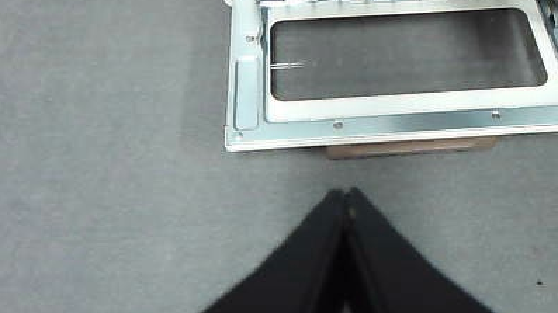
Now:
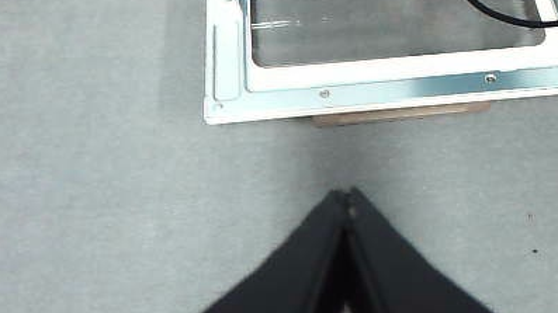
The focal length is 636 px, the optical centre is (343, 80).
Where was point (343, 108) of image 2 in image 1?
[355, 139]
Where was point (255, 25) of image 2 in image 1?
[274, 66]
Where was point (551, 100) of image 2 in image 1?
[554, 138]
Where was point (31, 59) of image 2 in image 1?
[64, 92]
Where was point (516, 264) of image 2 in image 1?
[521, 295]
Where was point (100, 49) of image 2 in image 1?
[128, 85]
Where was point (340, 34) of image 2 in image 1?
[354, 75]
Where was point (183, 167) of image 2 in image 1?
[202, 195]
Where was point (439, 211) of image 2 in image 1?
[446, 242]
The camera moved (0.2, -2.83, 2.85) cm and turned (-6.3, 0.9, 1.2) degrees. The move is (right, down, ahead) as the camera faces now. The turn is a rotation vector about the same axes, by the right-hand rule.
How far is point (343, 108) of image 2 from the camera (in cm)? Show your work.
Same point in image 1: (355, 139)
Lens distortion: small
With the camera's turn undone = (355, 139) rotated by (6.3, -0.9, -1.2) degrees = (345, 69)
Parallax in y = 69 − 108 = -39 px
Pixels from centre = 69 − 80 = -11 px
Depth = (focal length × move down − pixels from centre × move ahead) ÷ parallax = (636 × (-2.83) − (-11) × 2.85) ÷ (-39) = (-1799.88 − (-31.35)) ÷ (-39) = -1768.53 ÷ (-39) = 45.3 cm
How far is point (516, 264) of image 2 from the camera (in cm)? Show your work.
Same point in image 1: (521, 295)
Lens distortion: small
With the camera's turn undone = (521, 295) rotated by (6.3, -0.9, -1.2) degrees = (509, 215)
Parallax in y = 215 − 264 = -49 px
Pixels from centre = 215 − 80 = 135 px
Depth = (focal length × move down − pixels from centre × move ahead) ÷ parallax = (636 × (-2.83) − 135 × 2.85) ÷ (-49) = (-1799.88 − 384.75) ÷ (-49) = -2184.63 ÷ (-49) = 44.6 cm
